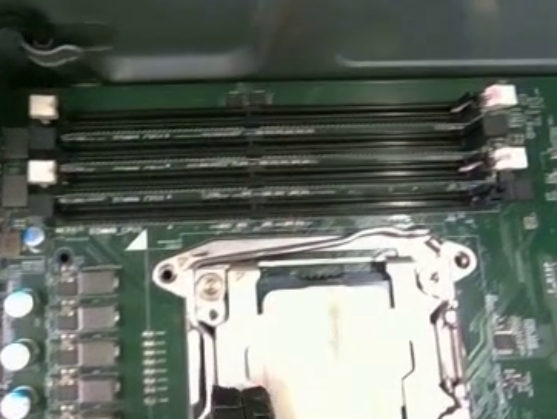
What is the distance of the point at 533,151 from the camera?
0.217 meters

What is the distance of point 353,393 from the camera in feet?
0.604

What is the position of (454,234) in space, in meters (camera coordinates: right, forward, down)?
(0.057, 0.206, 0.008)

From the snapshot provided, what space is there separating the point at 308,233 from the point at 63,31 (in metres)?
0.097

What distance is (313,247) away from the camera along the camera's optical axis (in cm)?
19.5

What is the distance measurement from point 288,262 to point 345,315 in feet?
0.075

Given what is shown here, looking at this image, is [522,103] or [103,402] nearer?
[103,402]

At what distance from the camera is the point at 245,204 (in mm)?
193

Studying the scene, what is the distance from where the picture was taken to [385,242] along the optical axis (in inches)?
7.83

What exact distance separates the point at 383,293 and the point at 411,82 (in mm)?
73

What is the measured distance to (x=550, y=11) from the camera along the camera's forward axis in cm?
18.0

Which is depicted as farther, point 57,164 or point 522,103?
point 522,103

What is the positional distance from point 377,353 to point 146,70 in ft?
0.376

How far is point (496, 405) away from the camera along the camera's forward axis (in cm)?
19.9

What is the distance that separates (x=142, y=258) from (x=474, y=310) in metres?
0.106

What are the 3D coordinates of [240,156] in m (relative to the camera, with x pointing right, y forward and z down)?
(-0.013, 0.198, -0.017)

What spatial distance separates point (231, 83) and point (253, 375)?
9.3 cm

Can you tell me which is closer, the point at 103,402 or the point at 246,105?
the point at 103,402

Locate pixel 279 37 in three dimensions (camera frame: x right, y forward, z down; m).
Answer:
(0.000, 0.182, -0.052)

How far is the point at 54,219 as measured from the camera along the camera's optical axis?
0.180m

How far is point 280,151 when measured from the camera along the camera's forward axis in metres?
0.200
